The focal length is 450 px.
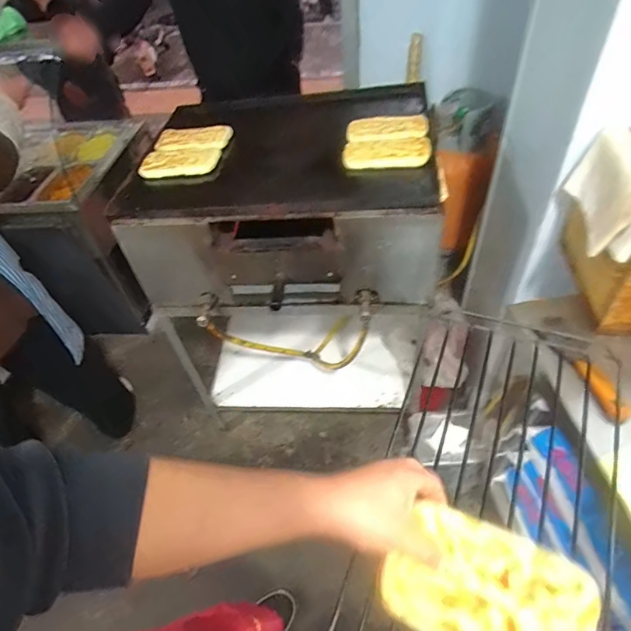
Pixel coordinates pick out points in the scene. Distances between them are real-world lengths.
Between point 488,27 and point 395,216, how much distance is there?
59.82 inches

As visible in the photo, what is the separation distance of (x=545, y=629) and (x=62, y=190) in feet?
5.96

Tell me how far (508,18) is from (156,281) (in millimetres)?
1772

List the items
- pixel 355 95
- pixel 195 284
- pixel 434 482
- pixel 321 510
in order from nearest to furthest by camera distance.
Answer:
pixel 321 510
pixel 434 482
pixel 195 284
pixel 355 95

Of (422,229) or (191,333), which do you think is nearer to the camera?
(422,229)

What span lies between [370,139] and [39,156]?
1345 millimetres

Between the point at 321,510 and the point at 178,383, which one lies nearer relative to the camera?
the point at 321,510

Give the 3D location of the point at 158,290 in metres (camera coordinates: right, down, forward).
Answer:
(-0.369, -0.060, 1.070)

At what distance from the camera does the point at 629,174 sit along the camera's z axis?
0.64m

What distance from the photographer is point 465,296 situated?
1603 mm

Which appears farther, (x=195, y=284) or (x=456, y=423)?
(x=456, y=423)

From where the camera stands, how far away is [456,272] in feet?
5.00

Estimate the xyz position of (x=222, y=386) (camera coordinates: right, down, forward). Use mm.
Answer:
(-309, 236, 1509)

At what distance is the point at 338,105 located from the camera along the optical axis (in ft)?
3.72

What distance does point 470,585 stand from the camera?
38.7cm

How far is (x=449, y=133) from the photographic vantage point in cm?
168.0

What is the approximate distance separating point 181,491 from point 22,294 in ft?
3.06

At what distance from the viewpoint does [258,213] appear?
866mm

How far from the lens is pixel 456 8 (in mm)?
1811

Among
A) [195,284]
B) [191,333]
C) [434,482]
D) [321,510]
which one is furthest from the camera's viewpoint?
[191,333]

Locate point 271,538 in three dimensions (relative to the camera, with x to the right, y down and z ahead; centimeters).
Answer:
(-3.5, 17.8, 36.3)

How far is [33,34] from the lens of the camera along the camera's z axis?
1.36 metres

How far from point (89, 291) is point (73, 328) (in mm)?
614
